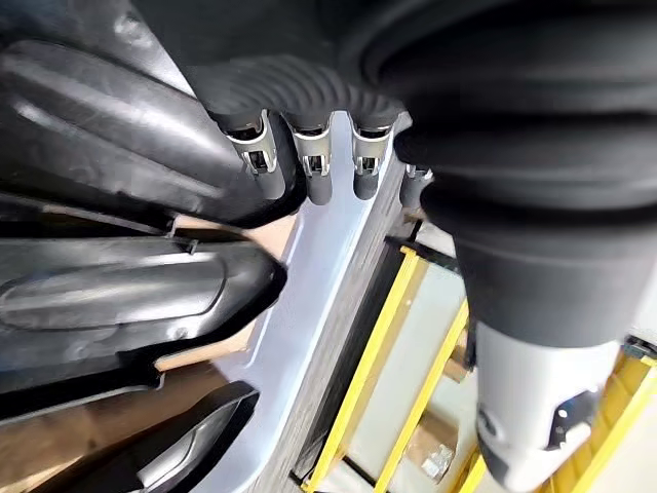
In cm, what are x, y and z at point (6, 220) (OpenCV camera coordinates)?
(-18.1, -2.5, 17.6)

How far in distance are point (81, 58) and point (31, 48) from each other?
0.02 metres

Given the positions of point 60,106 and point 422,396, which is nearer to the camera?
point 60,106

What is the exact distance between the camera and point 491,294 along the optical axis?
0.06m

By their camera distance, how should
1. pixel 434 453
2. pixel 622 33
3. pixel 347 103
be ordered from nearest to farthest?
pixel 622 33 < pixel 347 103 < pixel 434 453

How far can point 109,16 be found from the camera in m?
0.19

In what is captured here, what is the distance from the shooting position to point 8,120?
0.17 metres

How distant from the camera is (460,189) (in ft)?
0.20

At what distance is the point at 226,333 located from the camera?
13.40 inches

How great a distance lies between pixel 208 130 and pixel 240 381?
265 mm

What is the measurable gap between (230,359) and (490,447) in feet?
1.20

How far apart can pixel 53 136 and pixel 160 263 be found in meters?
0.11

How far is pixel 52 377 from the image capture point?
0.23 meters

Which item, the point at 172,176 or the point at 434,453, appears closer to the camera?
the point at 172,176

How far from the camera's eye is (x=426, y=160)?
64 millimetres

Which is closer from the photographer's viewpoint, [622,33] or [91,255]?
[622,33]

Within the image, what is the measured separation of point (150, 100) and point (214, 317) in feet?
0.66

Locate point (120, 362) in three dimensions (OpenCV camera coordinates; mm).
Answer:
(-175, 79, 263)

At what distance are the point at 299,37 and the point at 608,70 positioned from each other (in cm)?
5.2

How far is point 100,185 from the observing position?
0.21 m

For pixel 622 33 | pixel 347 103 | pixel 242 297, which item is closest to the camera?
pixel 622 33

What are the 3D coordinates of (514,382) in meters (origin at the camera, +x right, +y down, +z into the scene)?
(0.037, 0.024, 0.066)

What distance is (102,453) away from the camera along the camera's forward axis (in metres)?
0.25
